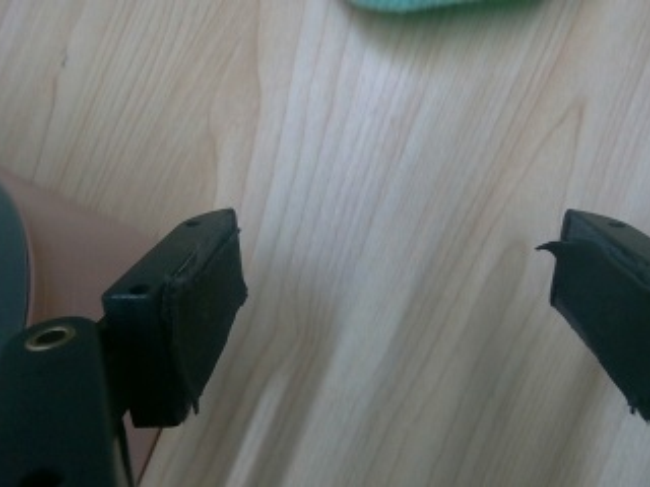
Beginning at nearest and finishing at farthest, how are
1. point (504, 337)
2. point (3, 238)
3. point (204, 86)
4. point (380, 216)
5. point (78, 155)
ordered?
point (3, 238) < point (504, 337) < point (380, 216) < point (204, 86) < point (78, 155)

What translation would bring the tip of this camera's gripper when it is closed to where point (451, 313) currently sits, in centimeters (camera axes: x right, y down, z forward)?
(2.1, 2.1, 2.9)

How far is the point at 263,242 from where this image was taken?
169 mm

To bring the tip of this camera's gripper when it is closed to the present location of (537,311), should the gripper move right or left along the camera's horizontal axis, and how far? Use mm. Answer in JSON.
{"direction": "right", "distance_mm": 45}

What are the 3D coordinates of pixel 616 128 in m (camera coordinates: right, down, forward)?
(0.091, -0.036, 0.128)

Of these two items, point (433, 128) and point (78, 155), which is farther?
point (78, 155)

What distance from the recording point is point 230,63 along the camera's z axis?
7.38 inches

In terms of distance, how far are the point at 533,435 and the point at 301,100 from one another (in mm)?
141

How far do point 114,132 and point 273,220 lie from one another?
9.3 centimetres

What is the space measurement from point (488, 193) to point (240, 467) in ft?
0.423

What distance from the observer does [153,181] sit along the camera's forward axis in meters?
0.194

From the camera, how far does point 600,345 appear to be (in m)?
0.081

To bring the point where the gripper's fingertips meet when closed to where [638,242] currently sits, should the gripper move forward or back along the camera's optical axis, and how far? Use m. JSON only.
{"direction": "back", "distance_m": 0.035}

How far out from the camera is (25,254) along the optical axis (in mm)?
102

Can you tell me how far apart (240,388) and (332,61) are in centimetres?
12.7

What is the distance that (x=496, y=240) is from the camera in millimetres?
137

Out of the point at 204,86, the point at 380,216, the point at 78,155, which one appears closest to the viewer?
the point at 380,216

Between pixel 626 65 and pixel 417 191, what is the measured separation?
0.076 m

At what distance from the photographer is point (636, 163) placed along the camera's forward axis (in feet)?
0.410

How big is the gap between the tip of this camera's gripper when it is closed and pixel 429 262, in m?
0.038

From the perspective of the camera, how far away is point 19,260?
3.95 inches

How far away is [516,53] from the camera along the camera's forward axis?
5.64 inches

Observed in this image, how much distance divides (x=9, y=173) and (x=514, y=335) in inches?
9.48

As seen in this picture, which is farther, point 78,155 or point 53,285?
point 78,155

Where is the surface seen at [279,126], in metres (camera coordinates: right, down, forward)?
(-0.017, -0.046, 0.174)

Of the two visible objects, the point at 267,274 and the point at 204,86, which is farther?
the point at 204,86

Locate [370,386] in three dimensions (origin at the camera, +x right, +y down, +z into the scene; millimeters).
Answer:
(15, 48, 146)
